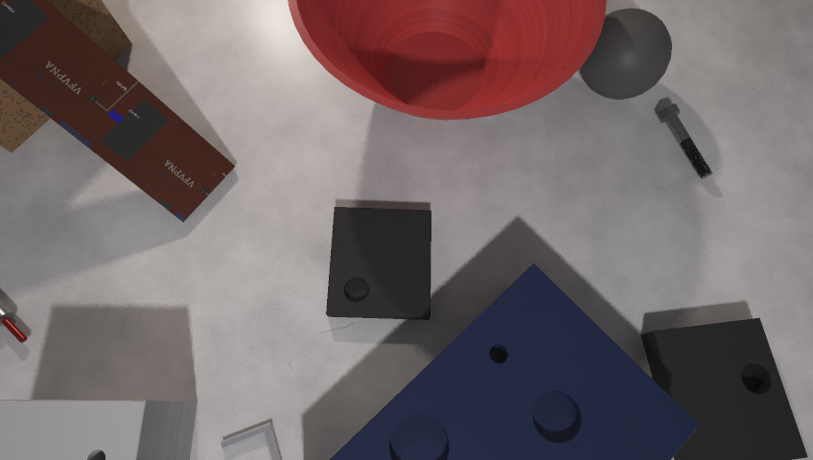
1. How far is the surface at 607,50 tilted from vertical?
39 deg.
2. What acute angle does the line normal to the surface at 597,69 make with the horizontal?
12 deg.
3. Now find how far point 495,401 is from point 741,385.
14.8 centimeters.
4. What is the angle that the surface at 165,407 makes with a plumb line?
0 deg.
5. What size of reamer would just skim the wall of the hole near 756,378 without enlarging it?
1.7 centimeters.
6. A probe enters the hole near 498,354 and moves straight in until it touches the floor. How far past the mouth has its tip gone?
1.1 centimeters.
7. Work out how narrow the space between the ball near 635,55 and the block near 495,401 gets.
13.9 centimeters.
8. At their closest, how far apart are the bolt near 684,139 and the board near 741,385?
9.3 centimeters.
